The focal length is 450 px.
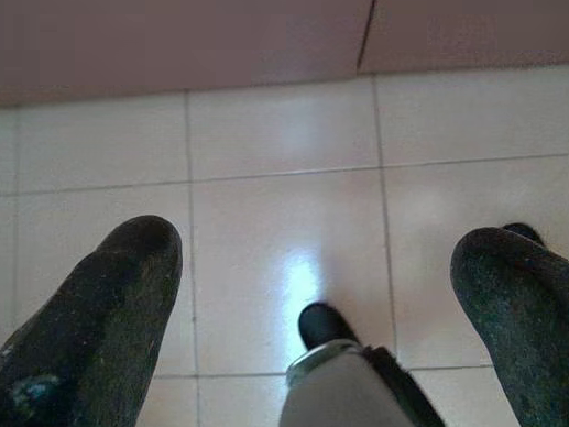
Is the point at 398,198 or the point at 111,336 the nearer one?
the point at 111,336

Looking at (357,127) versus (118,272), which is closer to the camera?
(118,272)

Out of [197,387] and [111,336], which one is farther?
[197,387]

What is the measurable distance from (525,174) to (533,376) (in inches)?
25.59

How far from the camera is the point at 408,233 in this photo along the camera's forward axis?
0.658 m

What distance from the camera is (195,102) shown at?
2.246 ft

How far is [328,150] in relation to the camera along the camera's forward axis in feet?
2.137

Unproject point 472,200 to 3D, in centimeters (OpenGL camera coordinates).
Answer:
(27.8, 1.9, -64.8)

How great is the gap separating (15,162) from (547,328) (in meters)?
0.805

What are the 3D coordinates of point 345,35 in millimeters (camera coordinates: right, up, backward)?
(74, 218, -535)

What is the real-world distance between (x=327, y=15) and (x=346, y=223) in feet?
0.964

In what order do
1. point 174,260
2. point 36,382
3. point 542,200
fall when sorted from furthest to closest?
point 542,200 > point 174,260 > point 36,382

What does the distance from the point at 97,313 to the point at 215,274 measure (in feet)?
2.009

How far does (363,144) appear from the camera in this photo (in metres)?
0.647

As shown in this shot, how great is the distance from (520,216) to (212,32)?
49.4 centimetres

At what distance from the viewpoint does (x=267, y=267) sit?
661 mm

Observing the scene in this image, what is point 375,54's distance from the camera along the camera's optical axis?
596 mm

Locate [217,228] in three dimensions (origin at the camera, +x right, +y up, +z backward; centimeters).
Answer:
(-10.3, -2.2, -67.6)

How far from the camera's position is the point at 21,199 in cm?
70.3

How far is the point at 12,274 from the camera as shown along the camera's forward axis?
69.4 centimetres

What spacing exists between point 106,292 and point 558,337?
0.070 m

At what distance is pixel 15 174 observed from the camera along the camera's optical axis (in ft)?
2.327

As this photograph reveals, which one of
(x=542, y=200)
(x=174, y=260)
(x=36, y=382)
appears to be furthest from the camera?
(x=542, y=200)
